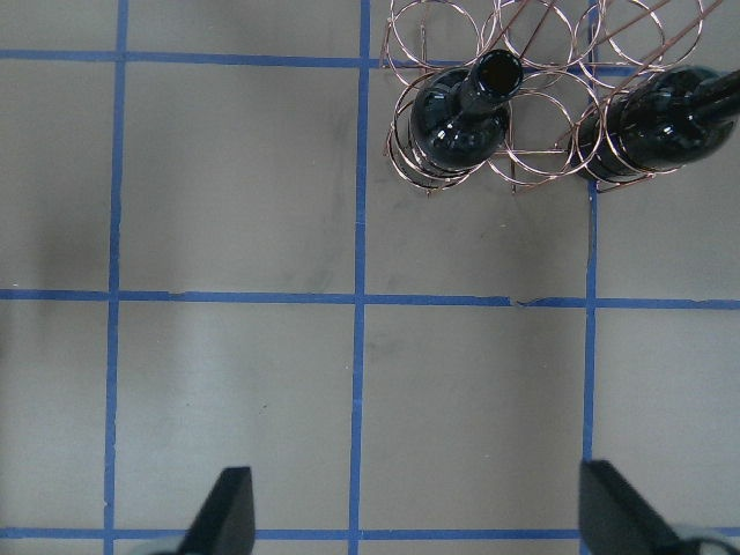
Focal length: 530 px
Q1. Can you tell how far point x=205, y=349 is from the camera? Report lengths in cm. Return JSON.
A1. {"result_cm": 53.2}

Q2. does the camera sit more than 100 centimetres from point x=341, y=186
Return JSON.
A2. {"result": false}

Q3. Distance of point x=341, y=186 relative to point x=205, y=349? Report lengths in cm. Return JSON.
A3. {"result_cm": 21.2}

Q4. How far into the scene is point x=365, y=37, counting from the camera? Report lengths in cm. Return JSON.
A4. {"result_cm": 53.6}

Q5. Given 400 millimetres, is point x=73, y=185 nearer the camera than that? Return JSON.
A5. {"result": false}

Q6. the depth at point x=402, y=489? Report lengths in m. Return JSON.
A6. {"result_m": 0.540}

